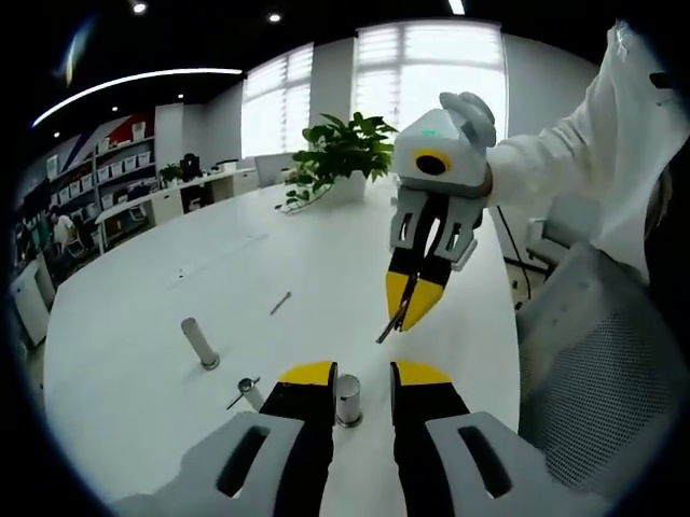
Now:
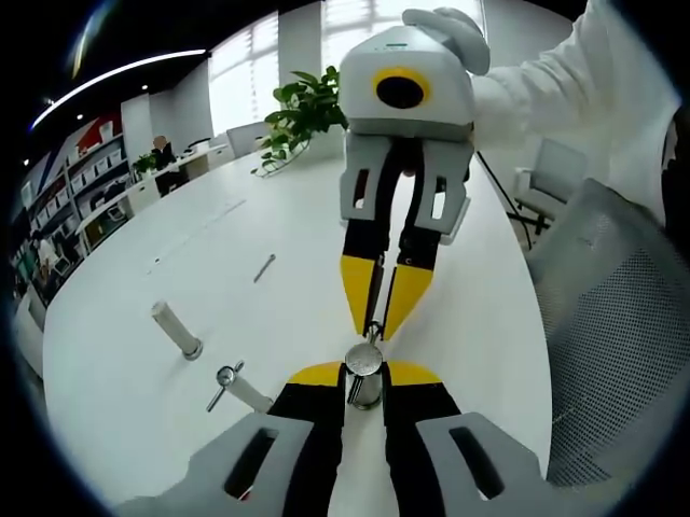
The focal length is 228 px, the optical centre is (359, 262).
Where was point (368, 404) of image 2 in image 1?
[350, 422]
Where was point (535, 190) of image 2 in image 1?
[547, 239]
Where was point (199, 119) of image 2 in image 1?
[230, 138]
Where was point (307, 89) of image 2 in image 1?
[334, 133]
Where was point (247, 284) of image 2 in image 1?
[265, 314]
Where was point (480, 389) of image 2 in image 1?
hidden
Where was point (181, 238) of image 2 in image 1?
[206, 260]
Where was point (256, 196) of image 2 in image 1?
[278, 232]
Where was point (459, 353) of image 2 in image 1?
hidden
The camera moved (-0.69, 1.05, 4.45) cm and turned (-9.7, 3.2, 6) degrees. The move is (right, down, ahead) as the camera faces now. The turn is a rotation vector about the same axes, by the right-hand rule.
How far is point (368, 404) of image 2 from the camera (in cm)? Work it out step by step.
Match in image 1: (350, 422)
Lens distortion: too large to triangulate
Depth ~ 14.1 cm
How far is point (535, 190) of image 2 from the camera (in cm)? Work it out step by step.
Match in image 1: (547, 239)
Lens distortion: too large to triangulate
Depth ~ 147.9 cm
